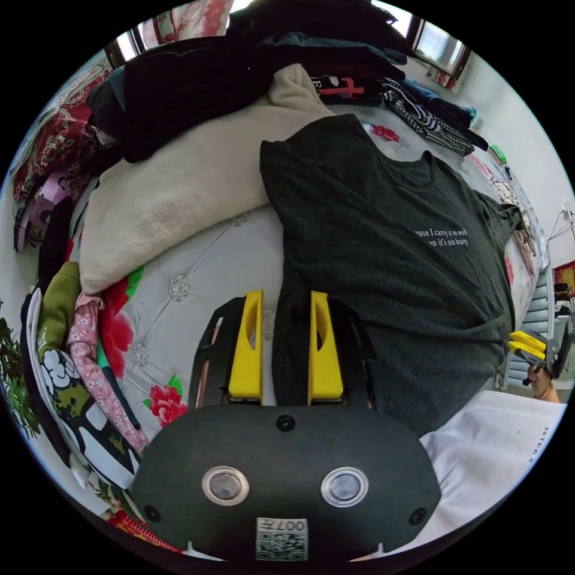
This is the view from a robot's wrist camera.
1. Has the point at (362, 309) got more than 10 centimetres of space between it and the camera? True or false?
true
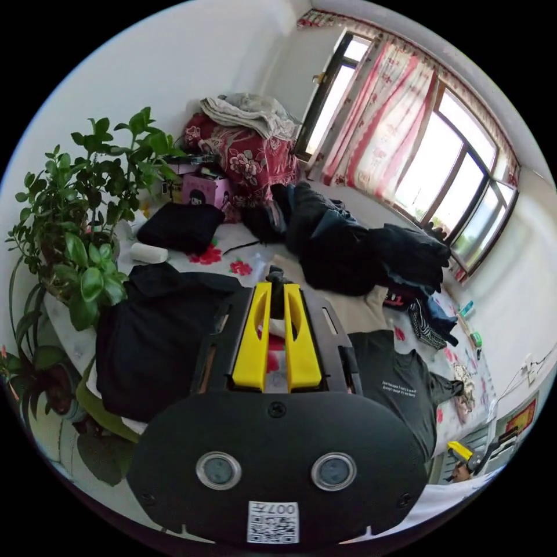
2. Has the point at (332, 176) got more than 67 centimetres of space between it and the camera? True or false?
true
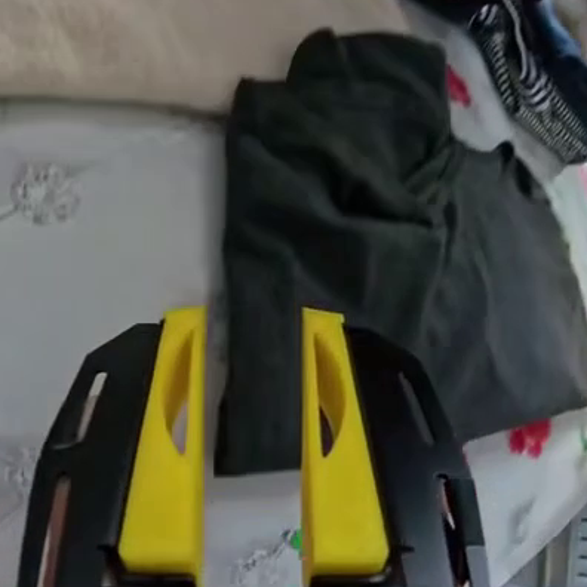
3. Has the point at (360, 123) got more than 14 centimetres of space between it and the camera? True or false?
true
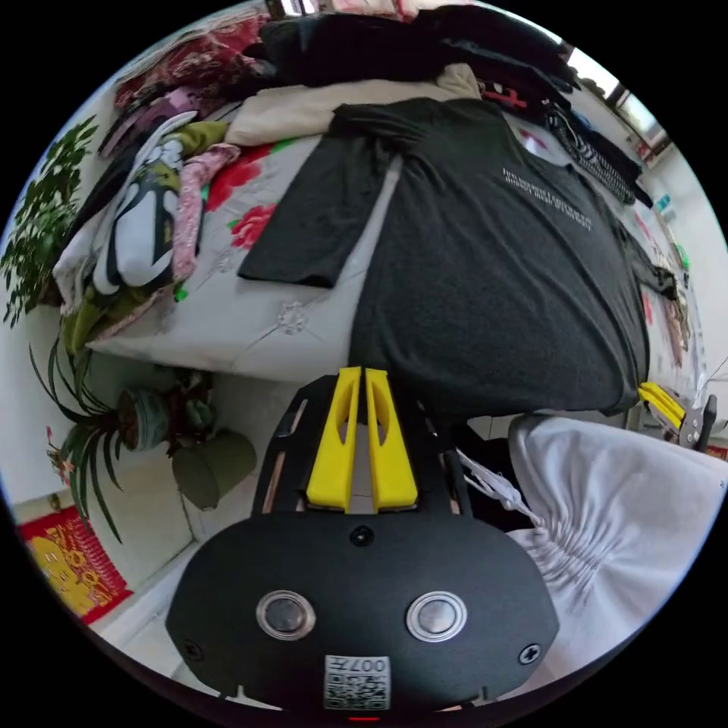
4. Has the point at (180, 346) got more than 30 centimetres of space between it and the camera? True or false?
false
